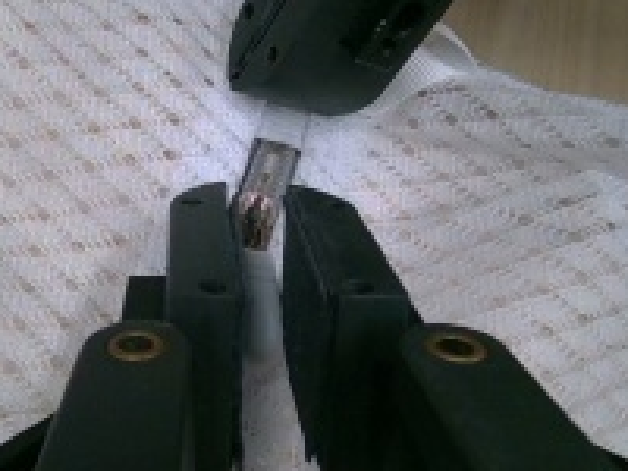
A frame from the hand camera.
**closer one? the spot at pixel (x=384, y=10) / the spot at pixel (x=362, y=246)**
the spot at pixel (x=362, y=246)

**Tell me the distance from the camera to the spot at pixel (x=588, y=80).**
15.5 cm

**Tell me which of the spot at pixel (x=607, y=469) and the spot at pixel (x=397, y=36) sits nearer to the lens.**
the spot at pixel (x=607, y=469)

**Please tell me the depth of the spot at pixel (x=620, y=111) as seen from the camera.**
14.2 cm

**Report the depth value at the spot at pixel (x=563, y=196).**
13.5 cm

